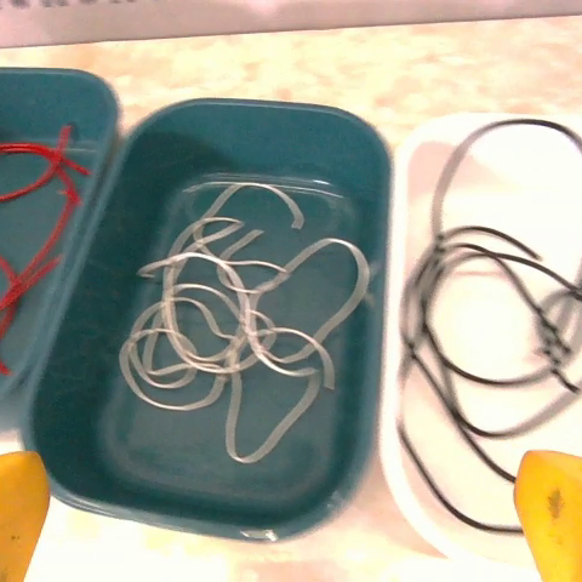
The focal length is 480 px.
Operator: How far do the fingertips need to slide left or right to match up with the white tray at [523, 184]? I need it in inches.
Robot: Right by 6.4 inches
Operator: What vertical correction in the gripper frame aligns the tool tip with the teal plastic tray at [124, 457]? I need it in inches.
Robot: Down by 5.0 inches
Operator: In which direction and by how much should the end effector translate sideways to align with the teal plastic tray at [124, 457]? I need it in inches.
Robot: Left by 3.4 inches
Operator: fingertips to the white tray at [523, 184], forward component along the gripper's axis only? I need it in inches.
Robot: Approx. 9.8 inches
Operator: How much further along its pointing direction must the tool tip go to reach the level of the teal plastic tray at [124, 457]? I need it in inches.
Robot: Approx. 5.2 inches
